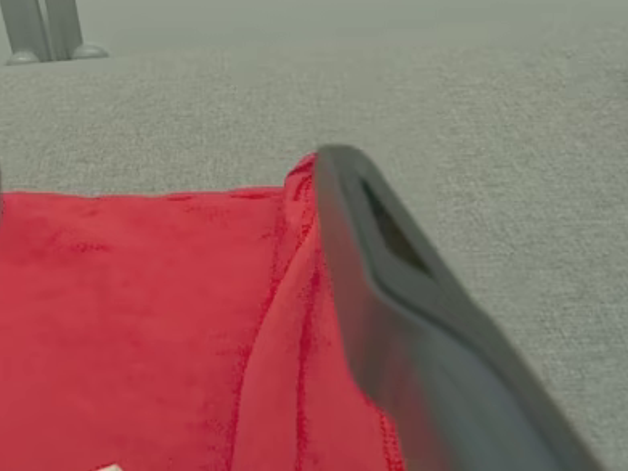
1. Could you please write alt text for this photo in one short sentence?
A dark grey gripper finger reaches over a piece of red fabric.
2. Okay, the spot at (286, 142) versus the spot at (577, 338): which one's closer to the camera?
The spot at (577, 338)
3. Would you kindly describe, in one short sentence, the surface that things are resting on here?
They are resting on a grey, textured surface that looks like woven fabric or carpet.
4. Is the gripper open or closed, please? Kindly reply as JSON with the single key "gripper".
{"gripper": "open"}
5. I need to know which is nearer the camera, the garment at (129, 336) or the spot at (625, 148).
The garment at (129, 336)
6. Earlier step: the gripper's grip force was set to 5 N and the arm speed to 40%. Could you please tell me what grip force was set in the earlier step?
5 N
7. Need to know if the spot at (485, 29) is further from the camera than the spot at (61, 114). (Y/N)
Y
